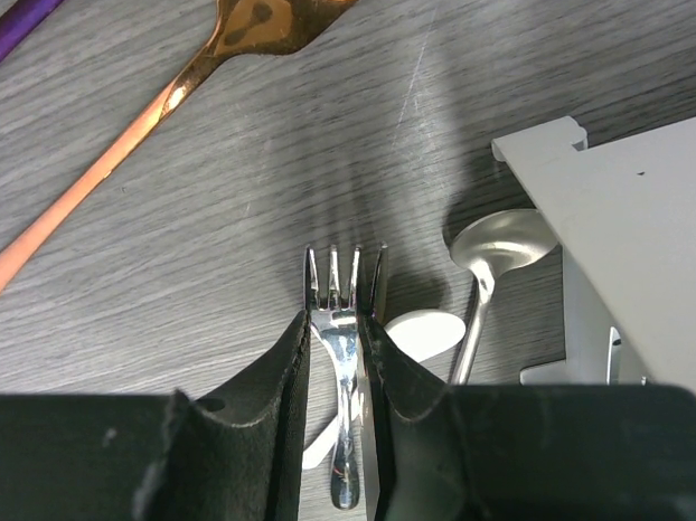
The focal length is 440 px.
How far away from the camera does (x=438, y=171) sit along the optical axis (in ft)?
0.39

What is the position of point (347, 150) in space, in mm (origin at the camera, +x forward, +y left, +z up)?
(114, 0, 28)

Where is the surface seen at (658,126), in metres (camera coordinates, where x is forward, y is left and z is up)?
(0.111, -0.079, 0.034)

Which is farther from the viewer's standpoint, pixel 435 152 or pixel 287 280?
pixel 287 280

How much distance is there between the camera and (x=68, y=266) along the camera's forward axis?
13.5cm

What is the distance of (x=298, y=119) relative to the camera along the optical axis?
108 millimetres

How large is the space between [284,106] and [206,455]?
86 mm

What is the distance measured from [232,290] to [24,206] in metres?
0.06

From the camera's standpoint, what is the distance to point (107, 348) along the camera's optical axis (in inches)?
6.23

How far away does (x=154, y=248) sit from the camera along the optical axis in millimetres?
131

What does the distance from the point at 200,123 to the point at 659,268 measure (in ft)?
0.33

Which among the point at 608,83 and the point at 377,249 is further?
the point at 377,249

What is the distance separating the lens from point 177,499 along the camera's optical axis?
0.108ft

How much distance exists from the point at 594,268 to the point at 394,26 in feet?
0.22

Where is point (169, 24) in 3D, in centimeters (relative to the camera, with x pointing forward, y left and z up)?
(9.5, 3.9, 5.1)

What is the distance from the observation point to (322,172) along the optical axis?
11.7 centimetres

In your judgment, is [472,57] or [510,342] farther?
[510,342]

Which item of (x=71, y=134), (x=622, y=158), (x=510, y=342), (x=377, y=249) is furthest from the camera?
(x=510, y=342)

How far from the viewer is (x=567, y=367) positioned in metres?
0.17

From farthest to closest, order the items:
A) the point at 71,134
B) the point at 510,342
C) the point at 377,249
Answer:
1. the point at 510,342
2. the point at 377,249
3. the point at 71,134

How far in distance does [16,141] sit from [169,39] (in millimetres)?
50

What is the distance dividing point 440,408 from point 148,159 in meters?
0.10

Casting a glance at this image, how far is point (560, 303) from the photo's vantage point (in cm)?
14.9
